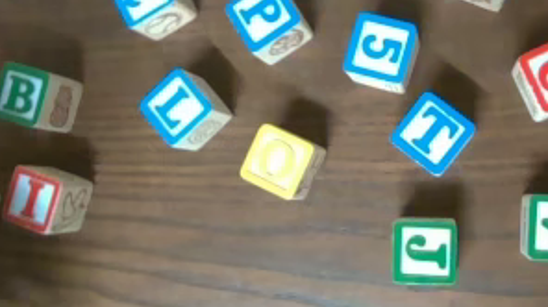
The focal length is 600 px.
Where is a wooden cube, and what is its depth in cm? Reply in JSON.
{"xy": [49, 196], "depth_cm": 31.7}
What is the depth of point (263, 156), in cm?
29.9
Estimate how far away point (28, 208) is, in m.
0.320
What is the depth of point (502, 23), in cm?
31.1
